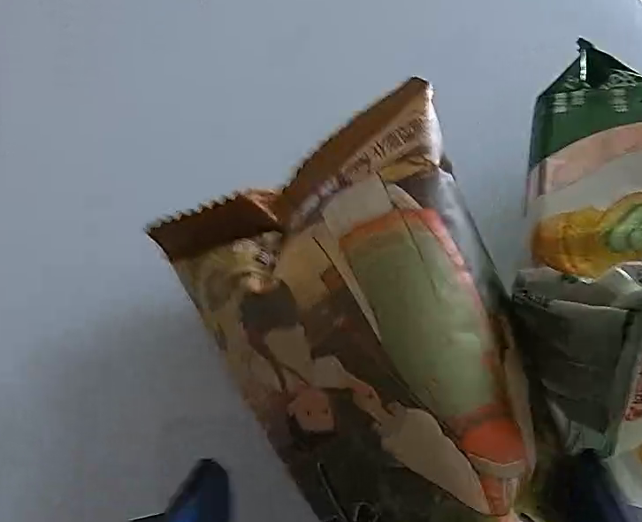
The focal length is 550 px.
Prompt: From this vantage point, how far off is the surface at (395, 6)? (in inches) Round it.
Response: 7in

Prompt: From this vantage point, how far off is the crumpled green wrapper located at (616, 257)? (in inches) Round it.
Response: 3in

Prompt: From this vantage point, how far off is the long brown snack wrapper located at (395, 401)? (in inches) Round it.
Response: 3in

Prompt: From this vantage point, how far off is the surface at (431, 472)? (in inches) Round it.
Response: 3in

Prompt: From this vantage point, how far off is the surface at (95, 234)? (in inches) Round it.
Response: 6in

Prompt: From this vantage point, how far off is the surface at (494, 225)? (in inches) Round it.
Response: 6in

